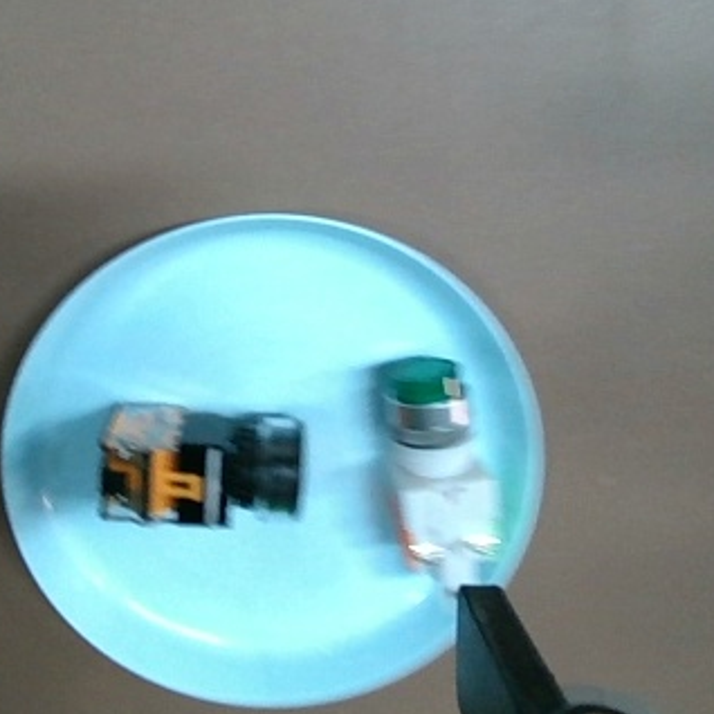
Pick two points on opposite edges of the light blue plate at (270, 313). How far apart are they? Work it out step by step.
True span ≈ 18.6 cm
Edge pixels: (3, 461), (542, 461)
Span in pixels = 542 − 3 = 539 px
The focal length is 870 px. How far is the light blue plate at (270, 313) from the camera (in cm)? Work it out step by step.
Distance from the camera = focal length × true span / span in pixels = 870 × 18.6 / 539 = 30.0 cm
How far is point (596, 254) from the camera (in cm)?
30.0
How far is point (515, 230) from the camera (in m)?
0.30
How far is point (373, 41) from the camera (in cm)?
28.1
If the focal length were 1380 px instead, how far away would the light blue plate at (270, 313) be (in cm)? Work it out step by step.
Distance from the camera = focal length × true span / span in pixels = 1380 × 18.6 / 539 = 47.6 cm
